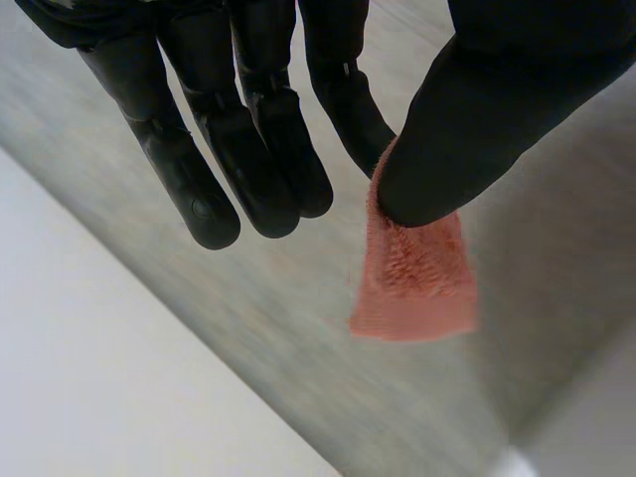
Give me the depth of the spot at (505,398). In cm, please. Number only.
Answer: 52.4
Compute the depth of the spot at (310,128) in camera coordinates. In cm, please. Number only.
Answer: 58.5
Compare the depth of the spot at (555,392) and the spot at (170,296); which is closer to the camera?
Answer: spot at (555,392)
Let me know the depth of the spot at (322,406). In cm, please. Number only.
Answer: 55.7
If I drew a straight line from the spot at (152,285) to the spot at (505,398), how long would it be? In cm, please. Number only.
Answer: 53.6
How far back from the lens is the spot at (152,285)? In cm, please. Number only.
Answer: 60.3
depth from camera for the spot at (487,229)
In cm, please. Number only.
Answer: 54.2
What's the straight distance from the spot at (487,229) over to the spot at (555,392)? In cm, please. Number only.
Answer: 23.4
